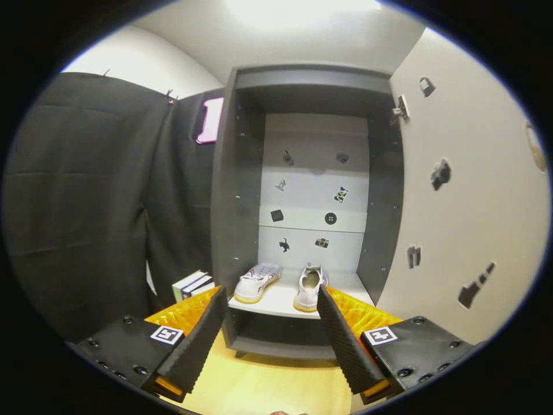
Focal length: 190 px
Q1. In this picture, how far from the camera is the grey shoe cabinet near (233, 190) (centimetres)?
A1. 38.5

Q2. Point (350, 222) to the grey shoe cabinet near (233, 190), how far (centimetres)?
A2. 37.9

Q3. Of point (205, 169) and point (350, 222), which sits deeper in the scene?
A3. point (205, 169)

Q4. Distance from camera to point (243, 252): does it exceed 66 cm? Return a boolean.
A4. False

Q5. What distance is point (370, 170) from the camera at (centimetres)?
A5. 52.4

